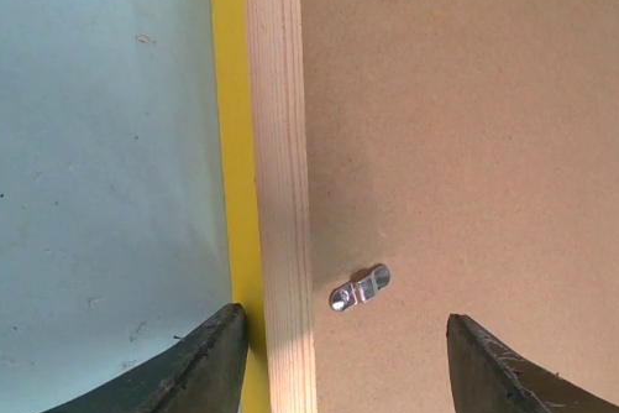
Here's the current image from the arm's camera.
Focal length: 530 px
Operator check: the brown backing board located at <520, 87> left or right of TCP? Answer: I'd say right.
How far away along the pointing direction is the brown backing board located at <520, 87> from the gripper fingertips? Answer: Around 10.4 cm to go.
